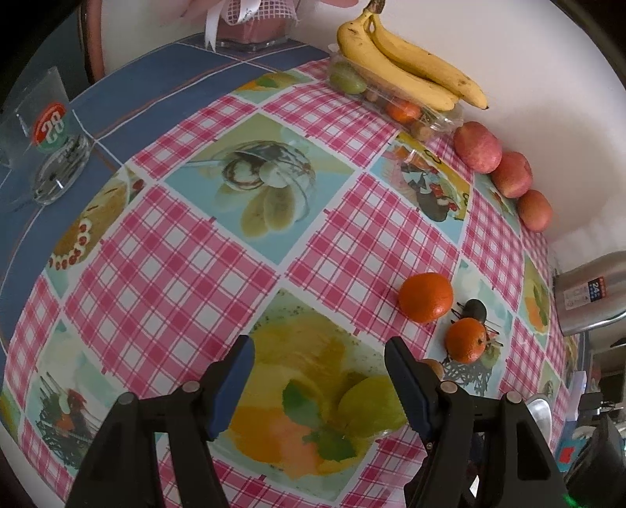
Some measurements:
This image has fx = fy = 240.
> the spot at pixel (308, 296) further than 10 inches from cam
Write 1 for yes and 0 for no.
0
> What distance separates the spot at pixel (411, 196) from the camera in inches? Leave out the unit.
8
> How far is the spot at pixel (490, 120) from me, looking through this camera in inches? Leave out the unit.
10
> I want to know how far the spot at pixel (337, 465) is from the camera. (Unit: inches) Leave out the unit.
5
> What is the depth value of the spot at pixel (344, 255) in inches? Leave out the unit.
7
> distance camera the spot at pixel (420, 383)
(Unit: inches) Leave out the unit.
3
> Is the camera more than 11 inches away from the spot at pixel (337, 340)? Write 1 for yes and 0 for no.
0
> For the log: distance between the spot at pixel (337, 340) and the spot at pixel (490, 120) in inches? Leave out the unit.
16
